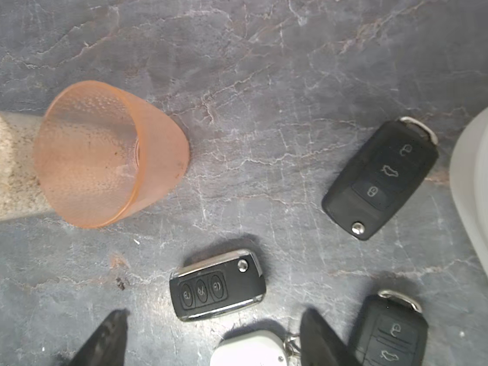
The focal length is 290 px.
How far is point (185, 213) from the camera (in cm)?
22.3
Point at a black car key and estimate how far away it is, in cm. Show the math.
Pixel: (381, 177)
Edges: (339, 225), (425, 125)
Span in the image = √((425 - 339)² + (225 - 125)²) = 132 px
Real span ≈ 7.2 cm
Distance from the camera = focal length · real span / span in the image = 290 · 7.2 / 132 = 15.8 cm
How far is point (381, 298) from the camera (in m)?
0.166
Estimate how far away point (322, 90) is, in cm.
19.0
